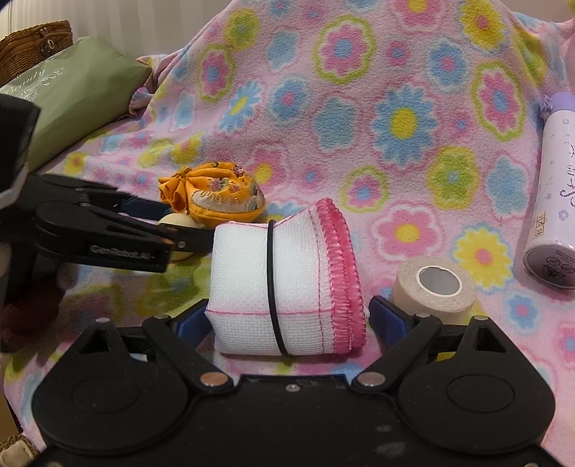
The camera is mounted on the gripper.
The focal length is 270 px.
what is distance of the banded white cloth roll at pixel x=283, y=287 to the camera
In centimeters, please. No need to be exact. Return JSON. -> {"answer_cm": 11}
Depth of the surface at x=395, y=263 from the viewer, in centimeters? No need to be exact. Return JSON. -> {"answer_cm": 18}
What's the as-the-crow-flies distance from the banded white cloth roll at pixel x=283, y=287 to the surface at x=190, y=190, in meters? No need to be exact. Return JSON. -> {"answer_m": 0.13}
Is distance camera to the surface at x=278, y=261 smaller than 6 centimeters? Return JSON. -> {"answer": false}
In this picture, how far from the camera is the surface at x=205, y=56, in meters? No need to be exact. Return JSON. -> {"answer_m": 0.28}
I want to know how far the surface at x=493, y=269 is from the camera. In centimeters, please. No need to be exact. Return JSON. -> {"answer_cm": 16}
